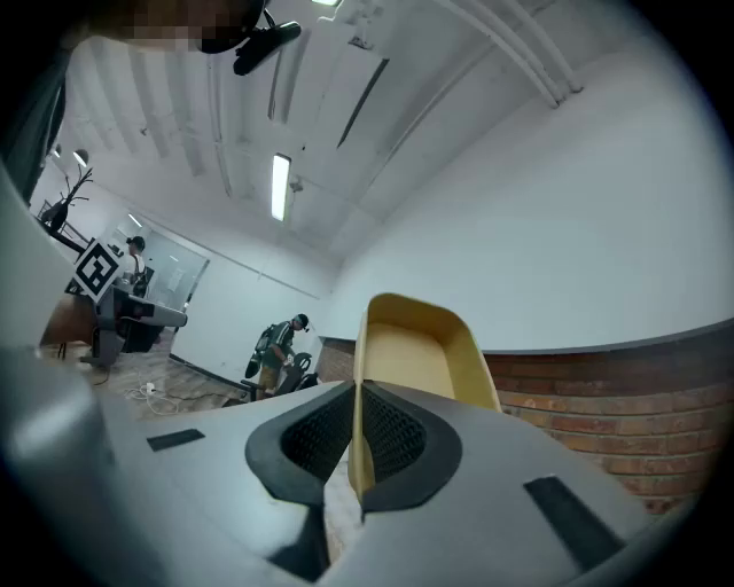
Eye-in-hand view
I'd like the distance from the camera to the container at pixel (x=419, y=345).
(a) 0.08 metres
(b) 0.17 metres
(c) 0.78 metres
(d) 0.37 metres

b

The surface at (x=270, y=244) from the surface at (x=252, y=264), distance?
(a) 0.89 metres
(b) 0.30 metres
(c) 0.52 metres
(d) 0.18 metres

c

Assess if the surface at (x=259, y=258) is at a larger distance from the camera than the surface at (x=372, y=355).
(a) Yes
(b) No

a

What's the camera's distance to the surface at (x=280, y=335)?
(a) 1.11 metres
(b) 2.00 metres

b

Would the surface at (x=270, y=244) be farther from the viewpoint than the surface at (x=209, y=304)?
(a) Yes
(b) No

a

Give me the depth of the surface at (x=252, y=264).
(a) 2.90 metres
(b) 1.51 metres
(c) 0.78 metres

a

